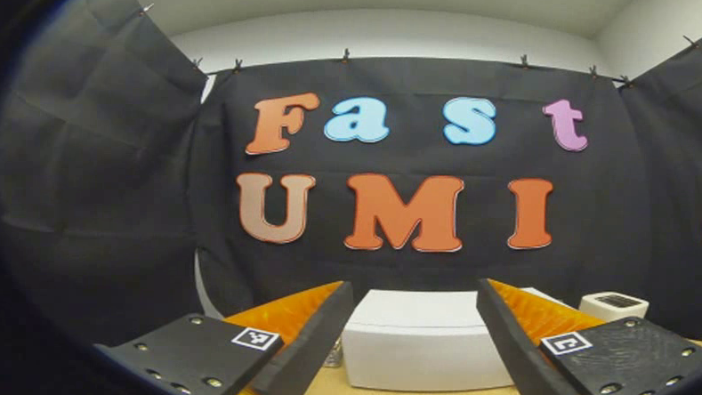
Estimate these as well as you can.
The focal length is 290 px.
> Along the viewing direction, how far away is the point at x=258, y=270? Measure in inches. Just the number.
41.5
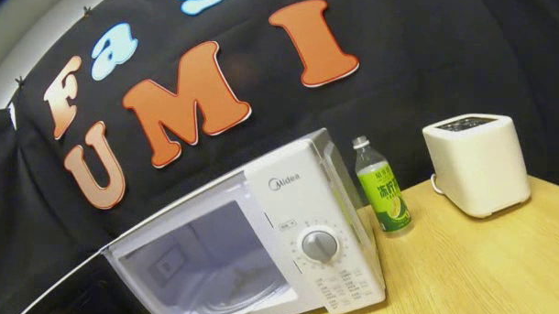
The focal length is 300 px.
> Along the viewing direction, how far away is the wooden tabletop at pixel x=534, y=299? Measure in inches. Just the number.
6.7
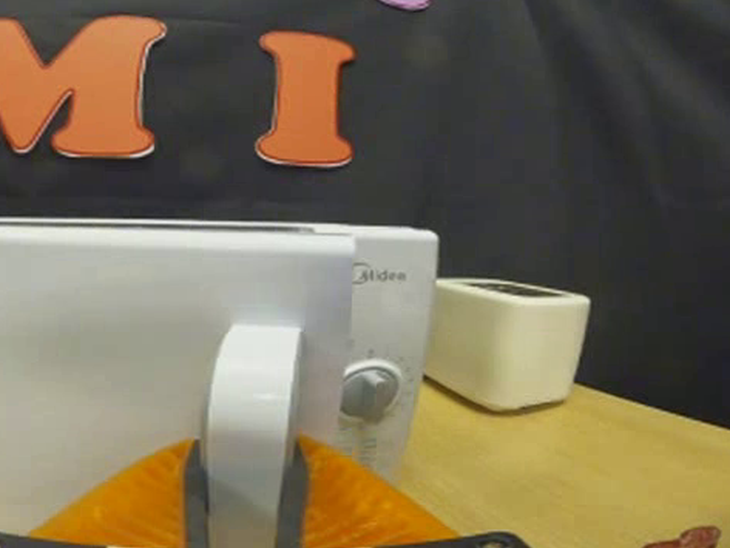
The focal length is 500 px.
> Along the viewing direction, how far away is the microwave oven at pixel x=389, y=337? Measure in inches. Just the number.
11.2
